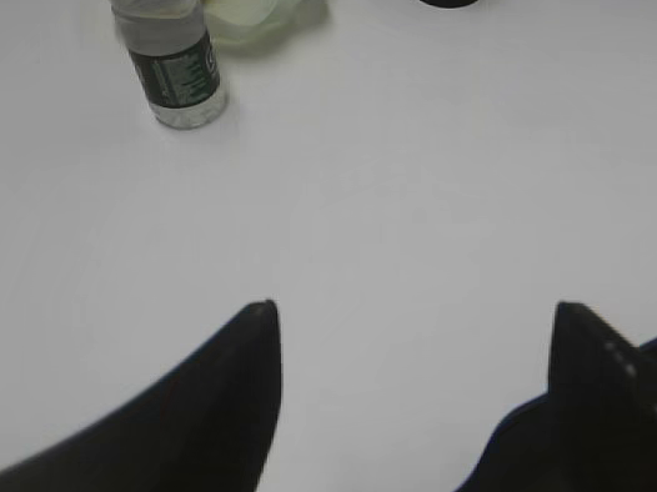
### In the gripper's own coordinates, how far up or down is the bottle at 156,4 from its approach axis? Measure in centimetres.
It's 3.5 cm up in the gripper's frame.

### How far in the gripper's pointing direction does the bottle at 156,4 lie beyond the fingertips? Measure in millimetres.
The bottle at 156,4: 331 mm.

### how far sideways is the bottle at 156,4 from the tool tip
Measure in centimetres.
Probably 16.9 cm to the left.

